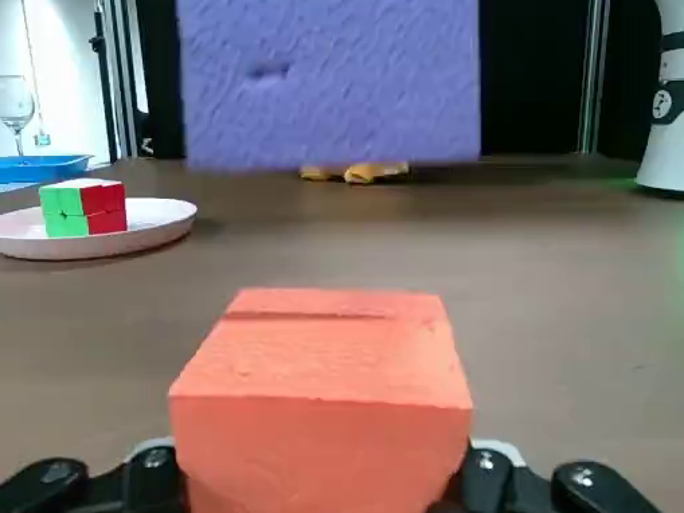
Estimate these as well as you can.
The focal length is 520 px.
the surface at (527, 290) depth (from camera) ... 34.0 cm
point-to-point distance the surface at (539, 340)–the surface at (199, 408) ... 21.0 cm
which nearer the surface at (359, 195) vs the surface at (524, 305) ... The surface at (524, 305)
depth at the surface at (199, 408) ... 10.3 cm
